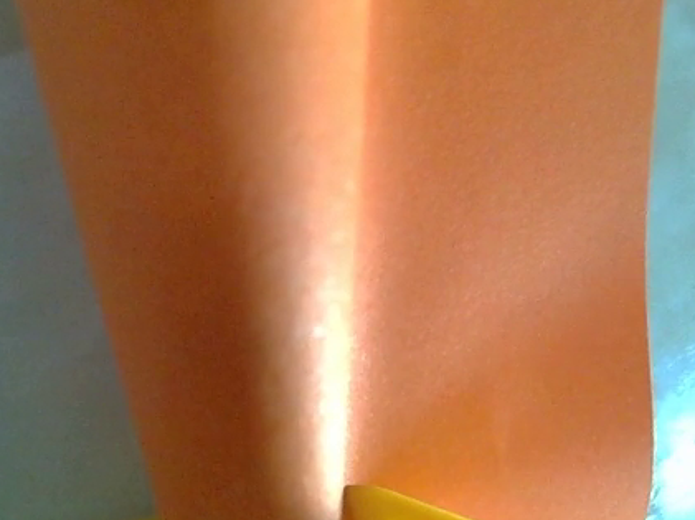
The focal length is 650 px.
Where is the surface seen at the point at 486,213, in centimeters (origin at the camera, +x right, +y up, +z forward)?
(1.8, 0.6, 8.6)

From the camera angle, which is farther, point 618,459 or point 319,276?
point 618,459

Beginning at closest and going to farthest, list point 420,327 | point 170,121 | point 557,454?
point 170,121 < point 420,327 < point 557,454

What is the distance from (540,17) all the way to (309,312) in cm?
4.4

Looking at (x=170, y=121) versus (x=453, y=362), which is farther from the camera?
(x=453, y=362)

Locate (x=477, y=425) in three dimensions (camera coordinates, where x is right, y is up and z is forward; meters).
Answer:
(0.019, -0.025, 0.098)

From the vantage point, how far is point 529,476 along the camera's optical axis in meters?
0.11

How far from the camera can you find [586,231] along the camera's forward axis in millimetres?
94

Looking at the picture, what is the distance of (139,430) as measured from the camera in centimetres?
7.5

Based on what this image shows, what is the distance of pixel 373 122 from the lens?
0.245ft

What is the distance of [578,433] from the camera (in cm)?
10.9

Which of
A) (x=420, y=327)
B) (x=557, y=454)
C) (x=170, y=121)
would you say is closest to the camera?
(x=170, y=121)

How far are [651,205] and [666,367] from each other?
32 mm

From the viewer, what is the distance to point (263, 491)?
74 millimetres

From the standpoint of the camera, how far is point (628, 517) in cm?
12.5

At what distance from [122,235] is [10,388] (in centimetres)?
2.1

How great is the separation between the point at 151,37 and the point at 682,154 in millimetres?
76

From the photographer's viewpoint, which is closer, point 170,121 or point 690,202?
point 170,121

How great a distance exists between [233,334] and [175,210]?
1.5cm

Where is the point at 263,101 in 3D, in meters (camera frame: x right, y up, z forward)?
(-0.009, 0.016, 0.066)

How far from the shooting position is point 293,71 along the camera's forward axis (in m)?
0.07

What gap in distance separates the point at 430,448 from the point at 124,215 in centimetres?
5.6

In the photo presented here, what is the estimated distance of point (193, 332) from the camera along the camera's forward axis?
70 millimetres
